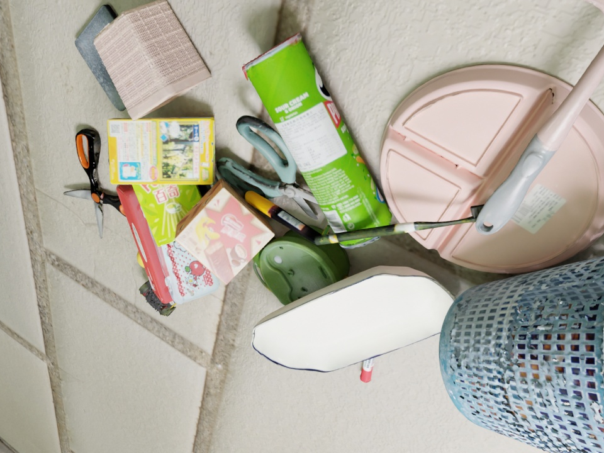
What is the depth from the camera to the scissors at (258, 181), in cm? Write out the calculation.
Edge pixels: (217, 167), (318, 217)
Physical size parallel to the image plane ≈ 13.9 cm
Apparent size = sqrt((318 - 217)^2 + (217 - 167)^2) = 113 px
Focal length ≈ 580 px
Distance = focal length * physical size / apparent size = 580 * 13.9 / 113 = 71.3 cm
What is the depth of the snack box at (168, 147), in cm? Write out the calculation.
Edge pixels: (108, 149), (215, 149)
Physical size parallel to the image plane ≈ 14.1 cm
Apparent size = 215 - 108 = 107 px
Distance = focal length * physical size / apparent size = 580 * 14.1 / 107 = 76.4 cm
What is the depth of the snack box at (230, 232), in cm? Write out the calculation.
Edge pixels: (194, 205), (252, 258)
Physical size parallel to the image plane ≈ 10.4 cm
Apparent size = sqrt((252 - 194)^2 + (258 - 205)^2) = 79 px
Distance = focal length * physical size / apparent size = 580 * 10.4 / 79 = 76.4 cm
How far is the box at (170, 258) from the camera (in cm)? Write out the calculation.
Edge pixels: (117, 188), (213, 292)
Physical size parallel to the image plane ≈ 22.2 cm
Apparent size = sqrt((213 - 117)^2 + (292 - 188)^2) = 142 px
Distance = focal length * physical size / apparent size = 580 * 22.2 / 142 = 90.7 cm
